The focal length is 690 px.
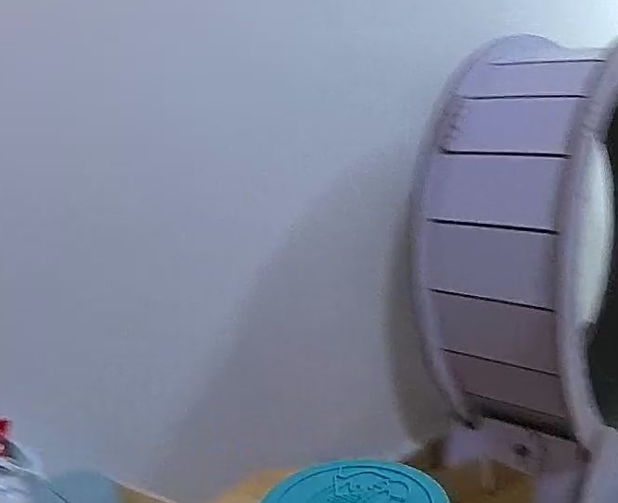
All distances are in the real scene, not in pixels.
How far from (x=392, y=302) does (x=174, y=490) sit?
52.9cm

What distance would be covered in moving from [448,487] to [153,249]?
549 mm

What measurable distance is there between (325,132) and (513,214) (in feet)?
1.089

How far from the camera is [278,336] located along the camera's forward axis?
1.095 m

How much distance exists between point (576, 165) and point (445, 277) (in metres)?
0.288

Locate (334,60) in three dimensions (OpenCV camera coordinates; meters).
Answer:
(0.039, -0.319, 1.122)

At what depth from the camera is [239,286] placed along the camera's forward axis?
1.037 metres

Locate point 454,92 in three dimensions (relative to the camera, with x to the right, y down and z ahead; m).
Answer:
(0.240, -0.277, 1.143)

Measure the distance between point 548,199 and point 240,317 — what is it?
48.7cm

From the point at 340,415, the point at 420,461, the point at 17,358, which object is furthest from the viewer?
the point at 420,461

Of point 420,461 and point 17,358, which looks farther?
point 420,461

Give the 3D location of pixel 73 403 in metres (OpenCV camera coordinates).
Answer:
(-0.315, 0.191, 0.866)

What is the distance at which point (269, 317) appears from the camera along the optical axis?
3.545 ft

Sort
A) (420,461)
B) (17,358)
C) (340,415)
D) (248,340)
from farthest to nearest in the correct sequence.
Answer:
(420,461)
(340,415)
(248,340)
(17,358)

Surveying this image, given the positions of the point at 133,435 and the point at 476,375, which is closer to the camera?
the point at 133,435

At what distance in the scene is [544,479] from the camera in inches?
43.55

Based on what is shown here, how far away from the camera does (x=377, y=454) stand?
1.278 meters

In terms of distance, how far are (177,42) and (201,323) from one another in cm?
40.5

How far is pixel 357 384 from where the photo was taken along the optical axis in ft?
4.019

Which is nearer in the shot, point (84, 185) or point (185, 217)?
point (84, 185)

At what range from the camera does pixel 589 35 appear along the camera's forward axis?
1702 mm

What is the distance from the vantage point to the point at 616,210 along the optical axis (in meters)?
1.560

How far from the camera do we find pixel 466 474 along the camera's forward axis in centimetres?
98.9
